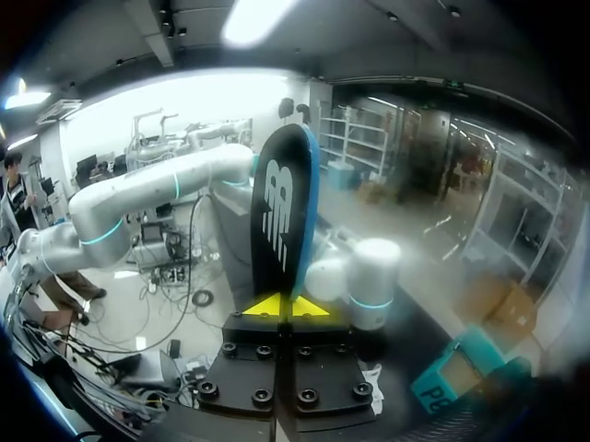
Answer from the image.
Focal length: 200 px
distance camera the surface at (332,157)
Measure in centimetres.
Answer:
479
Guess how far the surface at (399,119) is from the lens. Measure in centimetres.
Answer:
262
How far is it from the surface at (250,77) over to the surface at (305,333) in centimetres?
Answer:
488
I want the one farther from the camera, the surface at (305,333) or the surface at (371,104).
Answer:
surface at (371,104)
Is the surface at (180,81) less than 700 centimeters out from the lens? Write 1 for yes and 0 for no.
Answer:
1
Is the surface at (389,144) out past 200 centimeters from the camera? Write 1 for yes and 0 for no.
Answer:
1
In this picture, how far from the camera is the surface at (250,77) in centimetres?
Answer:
350
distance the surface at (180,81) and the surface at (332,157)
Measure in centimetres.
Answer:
416
